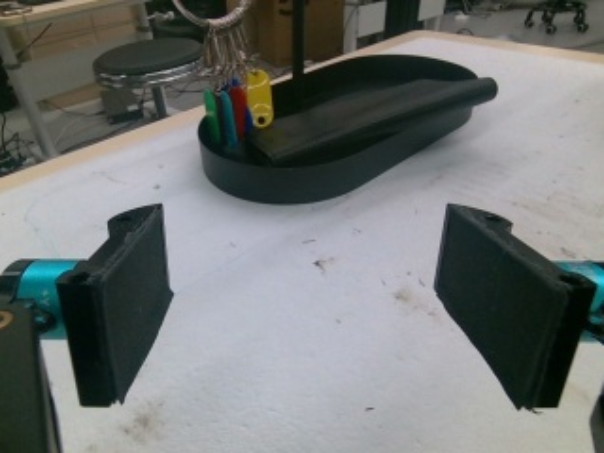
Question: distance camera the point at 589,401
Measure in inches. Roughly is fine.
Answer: 7

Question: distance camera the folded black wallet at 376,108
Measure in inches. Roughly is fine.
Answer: 13

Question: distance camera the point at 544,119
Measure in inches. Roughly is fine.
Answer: 16

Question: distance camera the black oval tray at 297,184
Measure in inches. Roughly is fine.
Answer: 11

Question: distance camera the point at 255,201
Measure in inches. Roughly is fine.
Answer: 12

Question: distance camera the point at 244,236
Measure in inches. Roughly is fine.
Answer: 11

